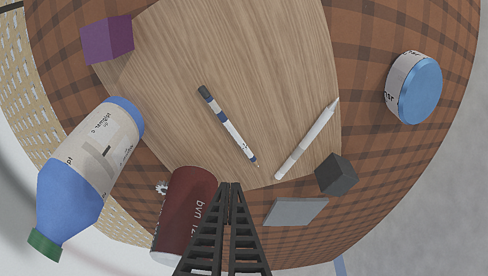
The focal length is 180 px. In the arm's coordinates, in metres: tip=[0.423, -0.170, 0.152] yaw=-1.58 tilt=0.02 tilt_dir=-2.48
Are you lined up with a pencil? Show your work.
Pencil: at (227, 123)
Spot straight below the gripper: (233, 134)
Offset right in the image ≈ -0.006 m
Offset up in the image ≈ 0.014 m
Image right, in the arm's axes = (cos(yaw), sin(yaw)) = (cos(-1.58), sin(-1.58)) = (-0.009, -1.000)
Image up, in the arm's axes = (-sin(yaw), cos(yaw)) = (1.000, -0.009)
Move = offset right × image right + offset up × image up = -0.006 × (-0.009, -1.000) + 0.014 × (1.000, -0.009) = (0.014, 0.006) m
Target = tip + move = (0.423, -0.170) + (0.014, 0.006) = (0.437, -0.164) m
Length of the move = √(0.014² + 0.006²) = 0.015 m
Lined up (within 0.02 m)? 0.015 < 0.02, so yes
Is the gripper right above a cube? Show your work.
Cube: at (107, 39)
Spot straight below the gripper: (233, 134)
Offset right in the image ≈ -0.094 m
Offset up in the image ≈ 0.110 m
Image right, in the arm's axes = (cos(yaw), sin(yaw)) = (cos(-1.58), sin(-1.58)) = (-0.009, -1.000)
Image up, in the arm's axes = (-sin(yaw), cos(yaw)) = (1.000, -0.009)
Move = offset right × image right + offset up × image up = -0.094 × (-0.009, -1.000) + 0.110 × (1.000, -0.009) = (0.111, 0.093) m
Target = tip + move = (0.423, -0.170) + (0.111, 0.093) = (0.534, -0.077) m
Length of the move = √(0.111² + 0.093²) = 0.145 m
Lined up (within 0.02 m)? 0.145 ≥ 0.02, so no
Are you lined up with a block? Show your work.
Block: at (335, 175)
Spot straight below the gripper: (233, 134)
Offset right in the image ≈ 0.119 m
Offset up in the image ≈ -0.040 m
Image right, in the arm's axes = (cos(yaw), sin(yaw)) = (cos(-1.58), sin(-1.58)) = (-0.009, -1.000)
Image up, in the arm's axes = (-sin(yaw), cos(yaw)) = (1.000, -0.009)
Move = offset right × image right + offset up × image up = 0.119 × (-0.009, -1.000) + (-0.040) × (1.000, -0.009) = (-0.041, -0.119) m
Target = tip + move = (0.423, -0.170) + (-0.041, -0.119) = (0.382, -0.289) m
Length of the move = √((-0.041)² + (-0.119)²) = 0.126 m
Lined up (within 0.02 m)? 0.126 ≥ 0.02, so no
